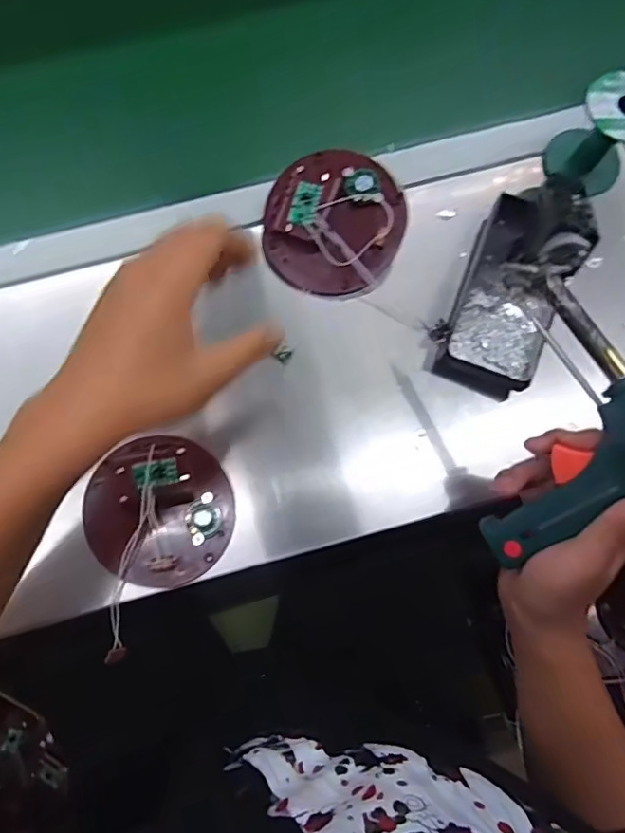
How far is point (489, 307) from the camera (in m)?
0.392
